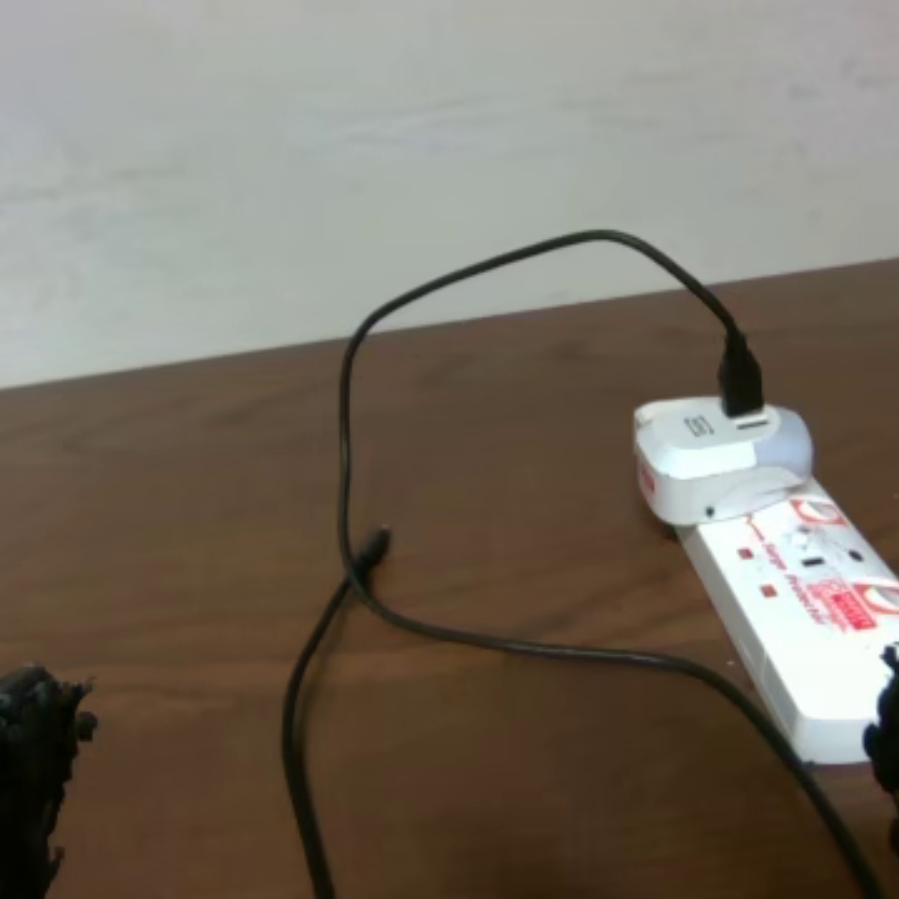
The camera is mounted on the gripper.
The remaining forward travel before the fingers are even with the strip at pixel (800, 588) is 17 centimetres.
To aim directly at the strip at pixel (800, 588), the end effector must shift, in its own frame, down.
